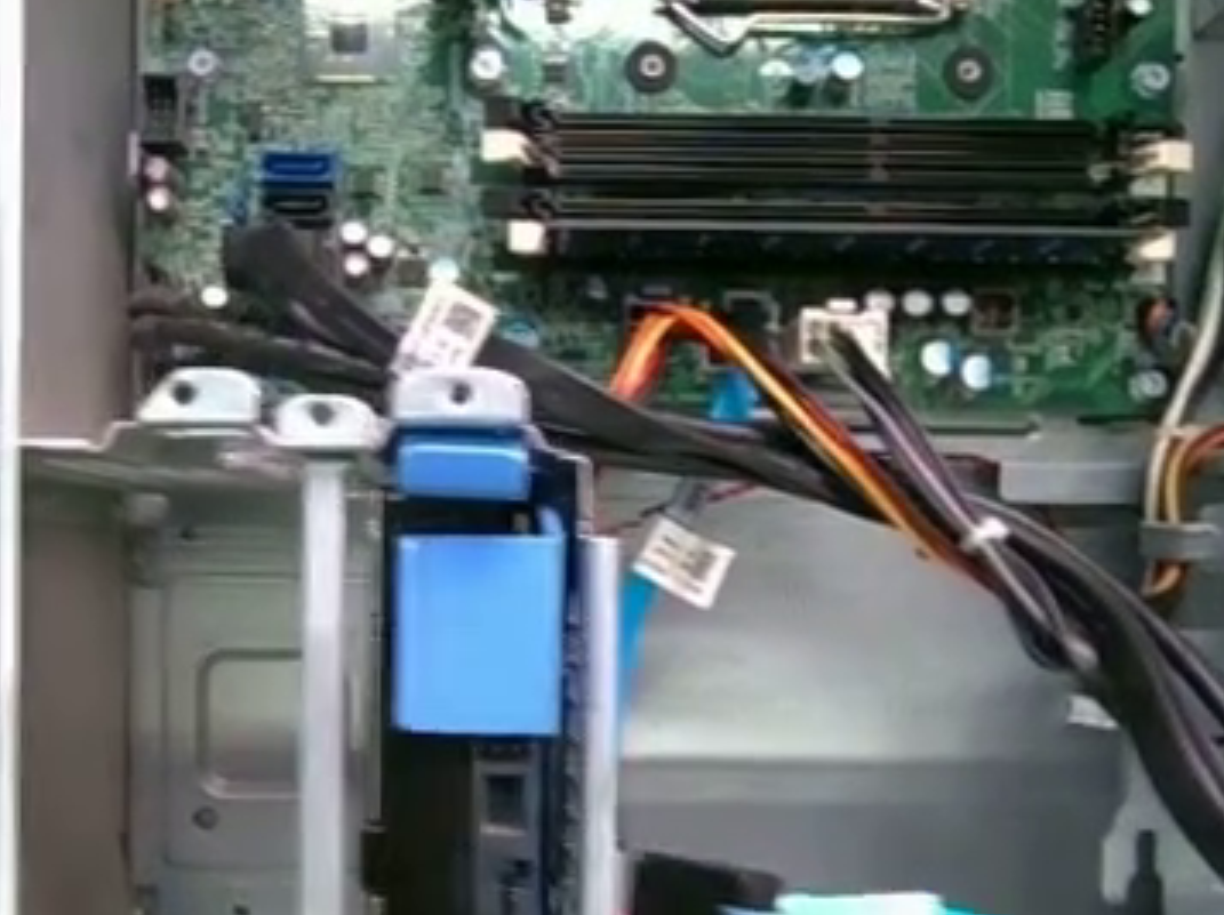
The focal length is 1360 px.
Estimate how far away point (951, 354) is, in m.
0.314
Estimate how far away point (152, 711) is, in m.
0.331
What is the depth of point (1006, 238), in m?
0.292
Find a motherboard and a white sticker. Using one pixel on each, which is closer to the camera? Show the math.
Motherboard: at (780, 29), depth ≈ 31.6 cm
White sticker: at (680, 560), depth ≈ 28.2 cm
Compare the depths: 28.2 < 31.6
Closer to the camera: white sticker
